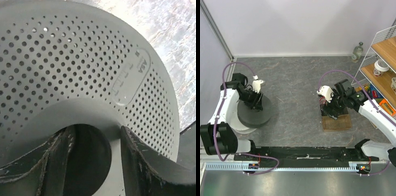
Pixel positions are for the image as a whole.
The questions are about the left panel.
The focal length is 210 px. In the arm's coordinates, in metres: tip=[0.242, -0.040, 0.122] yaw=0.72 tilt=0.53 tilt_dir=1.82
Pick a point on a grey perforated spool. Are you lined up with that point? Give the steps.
Grey perforated spool: at (28, 66)
Spot straight below the gripper: (92, 132)
Error right in the picture ≈ -0.037 m
Error up in the picture ≈ 0.049 m
Picture right, in the arm's axes = (cos(yaw), sin(yaw)) = (cos(0.72), sin(0.72)) = (0.752, 0.659)
Picture up, in the arm's axes = (-sin(yaw), cos(yaw)) = (-0.659, 0.752)
Move = error right * picture right + error up * picture up = -0.037 * (0.752, 0.659) + 0.049 * (-0.659, 0.752) = (-0.060, 0.012) m
New position = tip + move = (0.242, -0.040) + (-0.060, 0.012) = (0.182, -0.028) m
Length of the move = sqrt((-0.060)^2 + 0.012^2) = 0.061 m
Lined up (within 0.02 m)? 0.061 >= 0.02, so no
